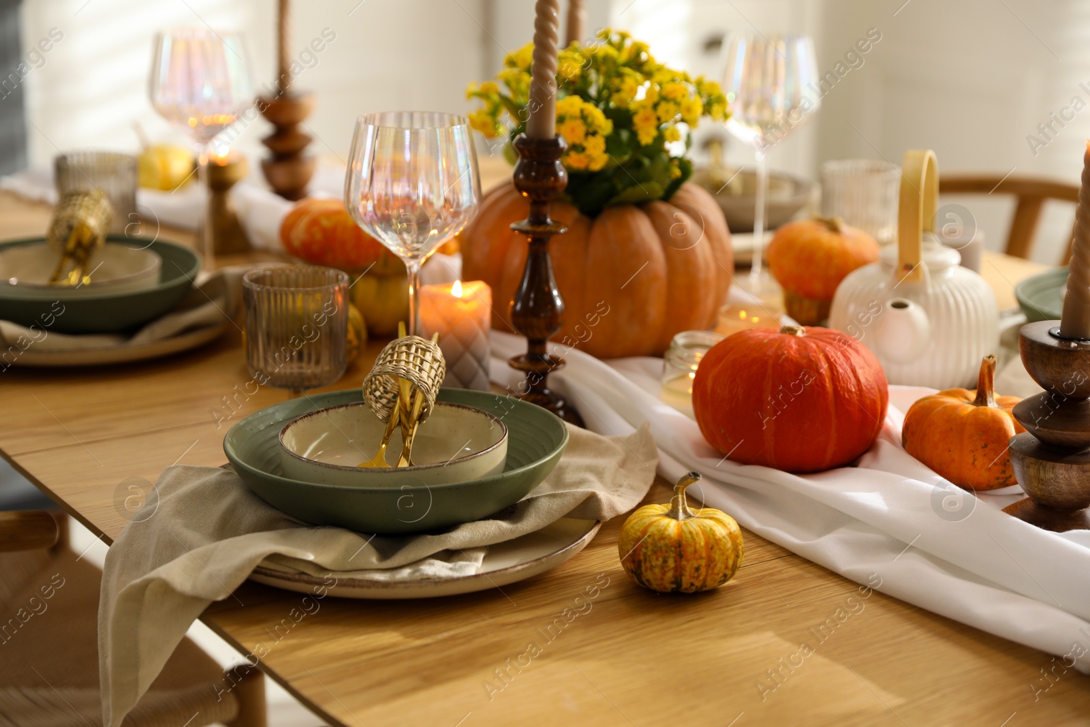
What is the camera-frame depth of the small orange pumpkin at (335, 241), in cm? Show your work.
Opposite edges: (279, 236), (405, 266)
Actual span parallel to the image plane ≈ 16.3 cm
Span in pixels = √((405 - 279)² + (266 - 236)²) = 130 px
Focal length ≈ 1060 px
Depth = focal length · actual span / span in pixels = 1060 · 16.3 / 130 = 132.9 cm
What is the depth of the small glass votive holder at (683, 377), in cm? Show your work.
Opposite edges: (708, 331), (679, 411)
Actual span parallel to the image plane ≈ 8.8 cm
Span in pixels = √((708 - 679)² + (411 - 331)²) = 85 px
Depth = focal length · actual span / span in pixels = 1060 · 8.8 / 85 = 109.7 cm
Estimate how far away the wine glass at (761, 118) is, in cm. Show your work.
Opposite edges: (770, 35), (770, 302)
Actual span parallel to the image plane ≈ 38.3 cm
Span in pixels = 302 - 35 = 267 px
Depth = focal length · actual span / span in pixels = 1060 · 38.3 / 267 = 152.1 cm
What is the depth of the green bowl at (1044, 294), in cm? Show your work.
Opposite edges: (1057, 268), (1057, 320)
Actual span parallel to the image plane ≈ 6.3 cm
Span in pixels = 320 - 268 = 52 px
Depth = focal length · actual span / span in pixels = 1060 · 6.3 / 52 = 128.4 cm
